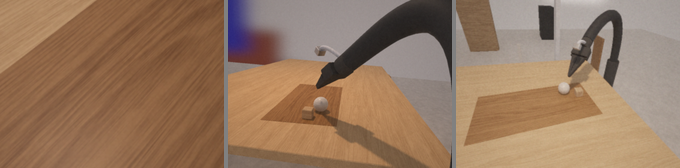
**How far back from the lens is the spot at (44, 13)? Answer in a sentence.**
It's about 32.0cm away.

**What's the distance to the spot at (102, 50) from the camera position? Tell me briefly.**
Somewhere near 29.2cm.

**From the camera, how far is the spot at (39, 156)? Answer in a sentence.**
The spot at (39, 156) sits about 22.5cm away.

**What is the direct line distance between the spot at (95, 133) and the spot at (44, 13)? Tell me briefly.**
15.8cm

